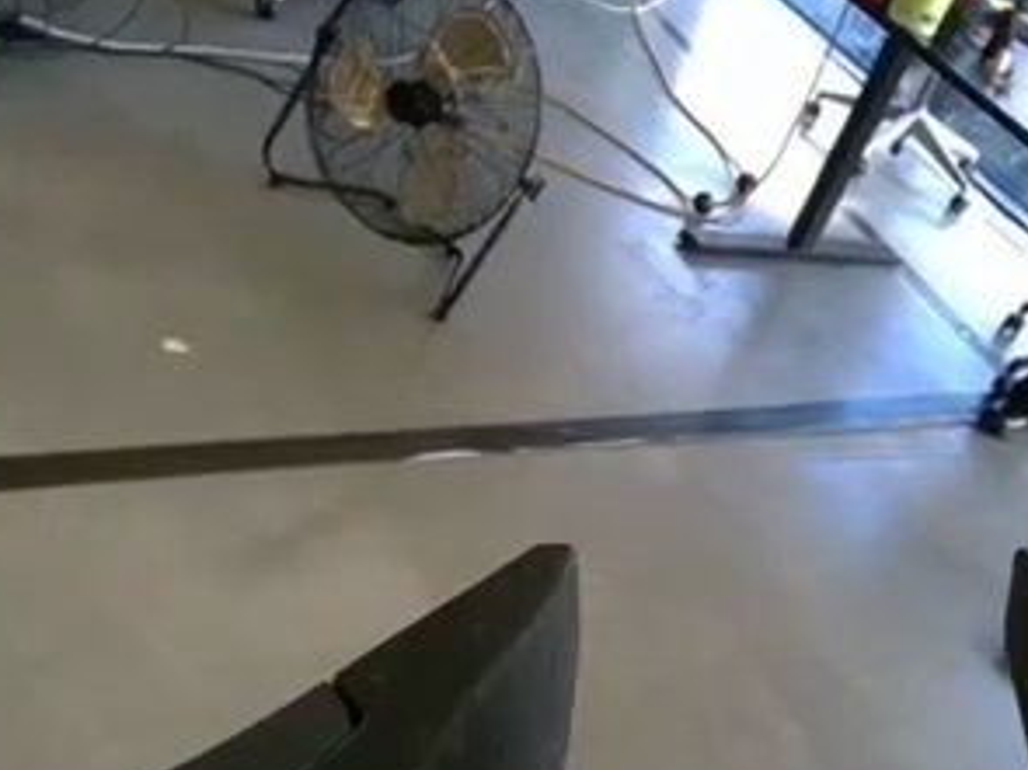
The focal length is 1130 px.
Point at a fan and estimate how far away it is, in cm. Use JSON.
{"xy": [416, 95], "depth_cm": 221.5}
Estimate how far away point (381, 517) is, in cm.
179.6
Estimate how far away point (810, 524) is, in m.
2.221
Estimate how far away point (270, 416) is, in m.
1.870
